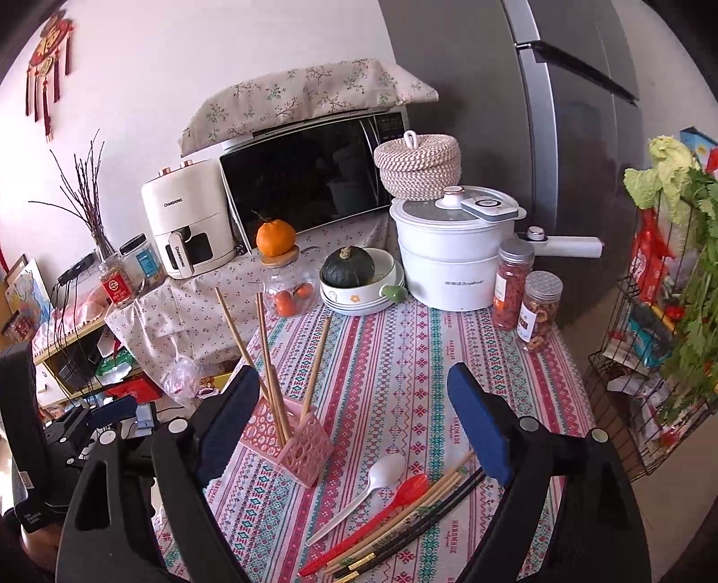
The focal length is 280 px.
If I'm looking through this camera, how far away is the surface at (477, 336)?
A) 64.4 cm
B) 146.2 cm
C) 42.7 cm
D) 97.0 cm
C)

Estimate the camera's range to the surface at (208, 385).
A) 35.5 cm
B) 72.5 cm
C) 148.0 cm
B)

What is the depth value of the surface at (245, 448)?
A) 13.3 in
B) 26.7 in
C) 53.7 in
A)

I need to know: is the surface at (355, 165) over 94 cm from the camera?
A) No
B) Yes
A)

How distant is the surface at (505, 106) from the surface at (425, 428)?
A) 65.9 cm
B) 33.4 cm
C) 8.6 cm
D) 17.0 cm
A)

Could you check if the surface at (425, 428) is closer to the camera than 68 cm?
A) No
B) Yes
B)

